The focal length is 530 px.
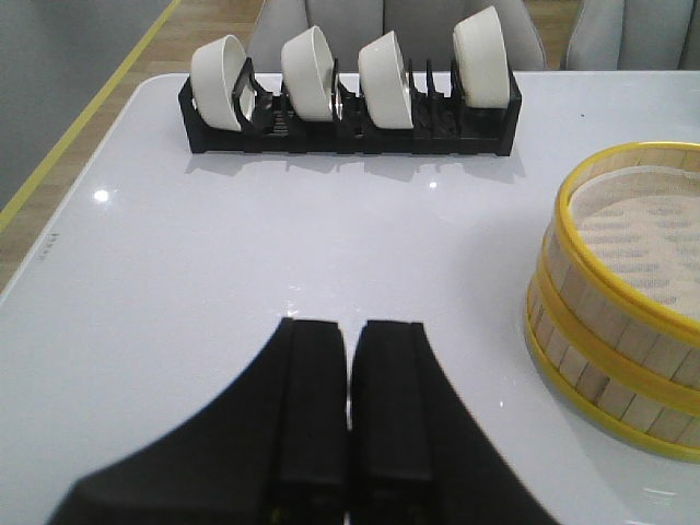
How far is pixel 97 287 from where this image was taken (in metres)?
0.52

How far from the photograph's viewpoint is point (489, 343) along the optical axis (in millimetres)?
462

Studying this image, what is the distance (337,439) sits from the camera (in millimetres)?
81

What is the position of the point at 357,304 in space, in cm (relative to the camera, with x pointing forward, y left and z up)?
(49.5, -0.6, -6.1)

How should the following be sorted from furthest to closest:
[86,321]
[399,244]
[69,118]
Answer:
[69,118] > [399,244] > [86,321]

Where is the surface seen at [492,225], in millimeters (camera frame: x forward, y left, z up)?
(575, -152, 13)

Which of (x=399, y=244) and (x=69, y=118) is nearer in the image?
(x=399, y=244)

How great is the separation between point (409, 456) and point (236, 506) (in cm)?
2.6

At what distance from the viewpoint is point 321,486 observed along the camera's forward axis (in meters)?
0.07

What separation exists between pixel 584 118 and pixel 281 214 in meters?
0.44

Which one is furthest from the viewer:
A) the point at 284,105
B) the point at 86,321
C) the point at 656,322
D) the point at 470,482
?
the point at 284,105

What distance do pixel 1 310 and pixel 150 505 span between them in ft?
1.75

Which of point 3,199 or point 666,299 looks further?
point 3,199

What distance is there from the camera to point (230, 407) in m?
0.08

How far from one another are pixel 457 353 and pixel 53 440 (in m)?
0.32

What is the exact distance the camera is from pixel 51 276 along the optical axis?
1.737ft

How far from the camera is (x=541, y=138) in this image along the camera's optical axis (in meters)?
0.70

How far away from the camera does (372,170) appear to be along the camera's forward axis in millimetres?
653

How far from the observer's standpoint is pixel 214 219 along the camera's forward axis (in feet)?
1.94

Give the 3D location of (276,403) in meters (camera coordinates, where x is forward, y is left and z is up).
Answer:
(0.085, 0.012, -0.026)

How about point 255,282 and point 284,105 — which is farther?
point 284,105

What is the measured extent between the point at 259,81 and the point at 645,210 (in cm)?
57.6

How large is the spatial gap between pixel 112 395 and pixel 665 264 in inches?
17.38
